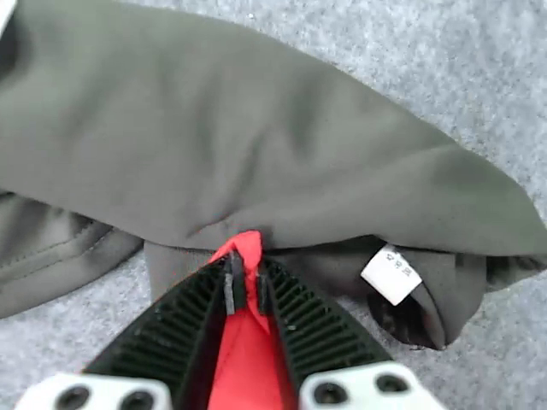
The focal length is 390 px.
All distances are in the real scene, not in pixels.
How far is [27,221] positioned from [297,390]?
117 millimetres

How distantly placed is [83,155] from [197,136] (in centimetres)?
4.0

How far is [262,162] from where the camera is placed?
13.8cm

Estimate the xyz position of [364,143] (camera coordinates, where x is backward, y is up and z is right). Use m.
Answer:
(-0.137, 0.020, 0.036)

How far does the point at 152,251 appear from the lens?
14.7cm

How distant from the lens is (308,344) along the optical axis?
0.296ft

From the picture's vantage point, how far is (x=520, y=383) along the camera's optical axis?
0.163 metres

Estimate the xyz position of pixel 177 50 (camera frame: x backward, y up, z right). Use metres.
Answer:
(-0.136, 0.052, -0.030)

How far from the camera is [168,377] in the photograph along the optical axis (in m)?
0.081

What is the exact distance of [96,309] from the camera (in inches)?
5.97

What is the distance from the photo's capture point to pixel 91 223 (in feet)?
0.471

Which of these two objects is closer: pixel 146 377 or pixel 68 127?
pixel 146 377

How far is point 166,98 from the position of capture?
0.445 feet

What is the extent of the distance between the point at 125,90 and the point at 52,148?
0.032 m

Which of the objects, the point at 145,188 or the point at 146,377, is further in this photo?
the point at 145,188

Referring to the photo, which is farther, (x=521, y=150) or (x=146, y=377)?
(x=521, y=150)

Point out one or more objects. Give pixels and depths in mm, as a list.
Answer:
- white label [391, 273]: 131 mm
